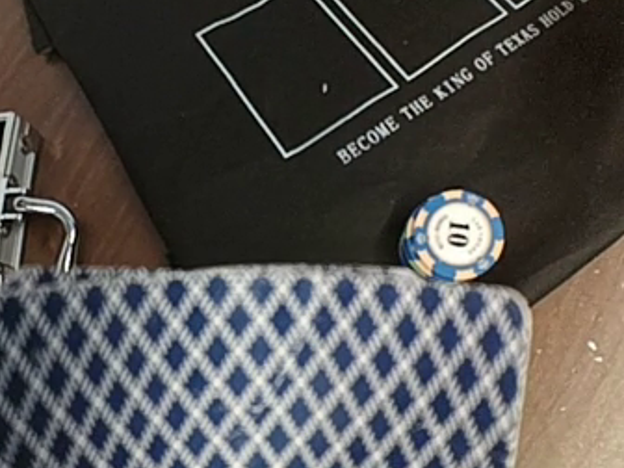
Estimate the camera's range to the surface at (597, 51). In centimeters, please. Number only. 30.5
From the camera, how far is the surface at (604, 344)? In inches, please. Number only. 10.6
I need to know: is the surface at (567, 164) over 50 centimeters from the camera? No.
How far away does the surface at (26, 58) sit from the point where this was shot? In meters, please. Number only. 0.373
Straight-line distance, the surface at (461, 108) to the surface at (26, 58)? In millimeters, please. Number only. 277
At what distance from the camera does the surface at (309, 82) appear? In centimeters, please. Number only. 32.5
